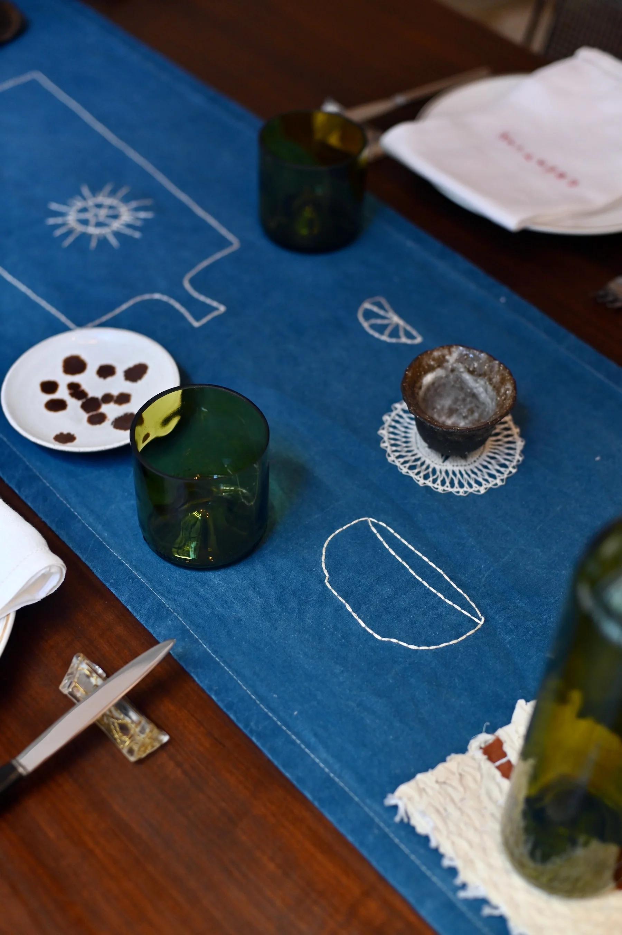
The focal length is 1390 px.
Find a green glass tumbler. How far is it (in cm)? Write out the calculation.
Location: (201, 474)
Opposite edges: (196, 386), (207, 568)
Span in pixels = sqrt((207 - 196)^2 + (568 - 386)^2) = 182 px
Physical span: about 9.9 cm
Distance = focal length * physical span / span in pixels = 1390 * 9.9 / 182 = 75.6 cm
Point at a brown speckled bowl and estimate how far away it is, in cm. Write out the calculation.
Location: (457, 396)
Opposite edges: (401, 386), (511, 407)
Span in pixels = sqrt((511 - 401)^2 + (407 - 386)^2) = 112 px
Physical span: about 6.5 cm
Distance = focal length * physical span / span in pixels = 1390 * 6.5 / 112 = 80.7 cm
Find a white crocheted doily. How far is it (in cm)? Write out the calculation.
Location: (445, 466)
Opposite edges: (380, 443), (516, 467)
Span in pixels = sqrt((516 - 380)^2 + (467 - 443)^2) = 138 px
Physical span: about 8.2 cm
Distance = focal length * physical span / span in pixels = 1390 * 8.2 / 138 = 82.6 cm
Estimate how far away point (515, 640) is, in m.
0.744
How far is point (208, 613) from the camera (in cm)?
74.6
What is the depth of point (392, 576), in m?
0.766
